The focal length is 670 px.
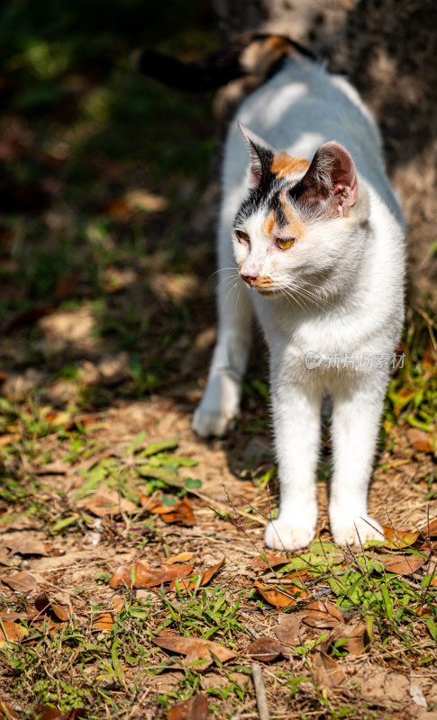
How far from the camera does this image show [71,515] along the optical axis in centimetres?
290

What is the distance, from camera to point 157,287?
4375 mm

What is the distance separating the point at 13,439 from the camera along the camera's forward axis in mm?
3402

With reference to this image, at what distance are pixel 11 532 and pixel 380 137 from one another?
2.68 metres

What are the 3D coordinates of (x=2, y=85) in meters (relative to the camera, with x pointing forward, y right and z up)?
(6.58, -2.13, 2.71)

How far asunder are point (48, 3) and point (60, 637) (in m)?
6.55

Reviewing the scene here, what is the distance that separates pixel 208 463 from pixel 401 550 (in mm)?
1077

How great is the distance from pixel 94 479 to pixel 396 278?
1.60 meters

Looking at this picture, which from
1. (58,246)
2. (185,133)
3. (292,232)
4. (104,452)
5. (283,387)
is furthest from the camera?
(185,133)

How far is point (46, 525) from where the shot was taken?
2.85 m

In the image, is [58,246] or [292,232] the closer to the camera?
[292,232]

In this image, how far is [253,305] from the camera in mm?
3205

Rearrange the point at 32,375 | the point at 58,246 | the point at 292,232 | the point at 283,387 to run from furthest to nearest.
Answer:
the point at 58,246 > the point at 32,375 > the point at 283,387 > the point at 292,232

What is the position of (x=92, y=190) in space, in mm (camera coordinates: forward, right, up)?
(5551, -1049, 1413)

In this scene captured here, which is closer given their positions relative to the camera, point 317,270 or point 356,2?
point 317,270

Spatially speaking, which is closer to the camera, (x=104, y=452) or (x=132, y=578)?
(x=132, y=578)

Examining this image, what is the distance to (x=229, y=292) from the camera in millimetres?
3379

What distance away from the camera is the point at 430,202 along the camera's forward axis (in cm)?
374

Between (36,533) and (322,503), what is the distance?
4.04ft

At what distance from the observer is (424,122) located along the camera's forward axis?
3.63m

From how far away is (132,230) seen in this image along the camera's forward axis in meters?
4.97

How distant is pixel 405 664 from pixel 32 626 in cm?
126

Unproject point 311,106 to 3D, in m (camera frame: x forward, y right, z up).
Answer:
(3.05, 0.42, 1.16)
